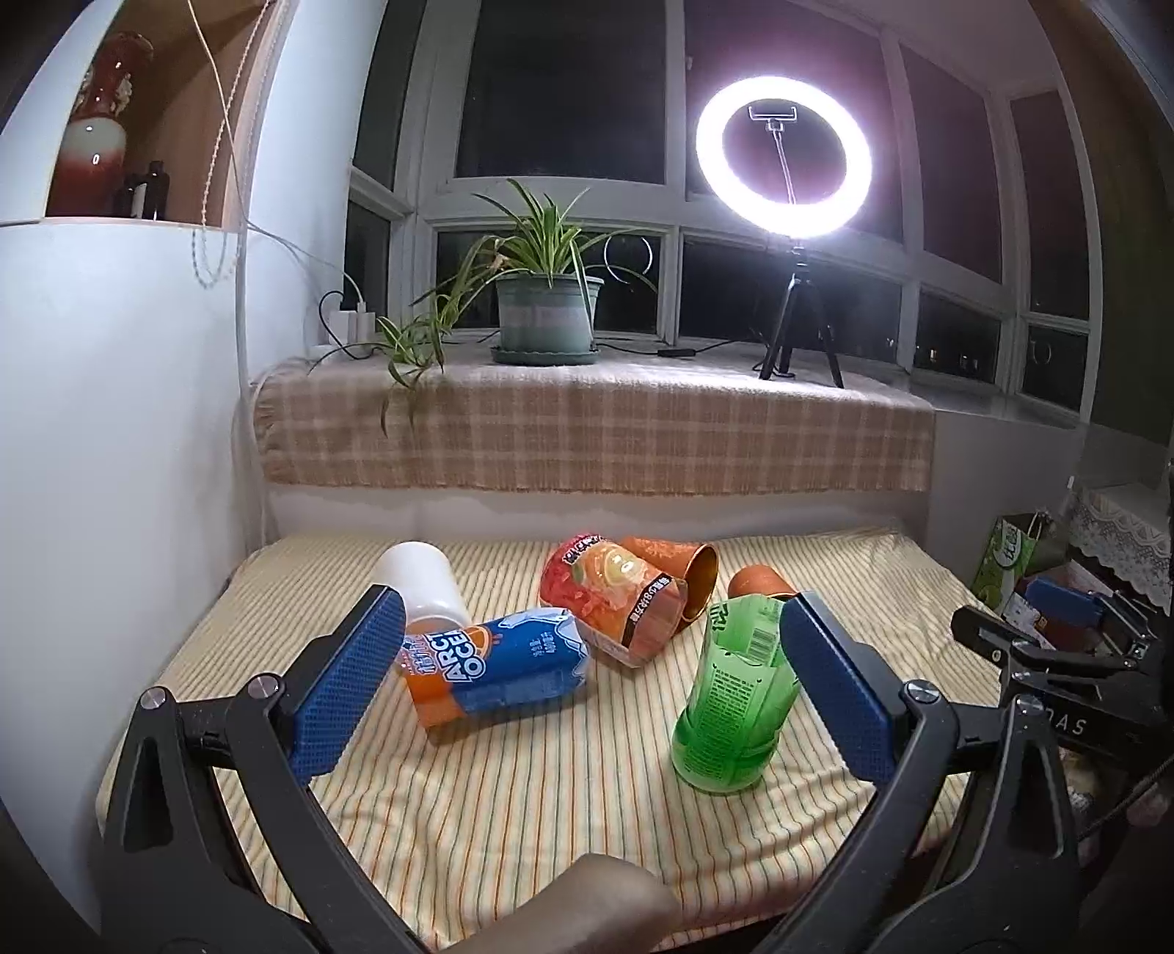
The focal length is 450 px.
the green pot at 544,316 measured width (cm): 12.4
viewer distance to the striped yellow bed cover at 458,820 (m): 0.193
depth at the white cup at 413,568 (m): 0.335
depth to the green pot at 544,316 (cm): 54.7
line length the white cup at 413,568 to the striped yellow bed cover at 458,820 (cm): 19.9
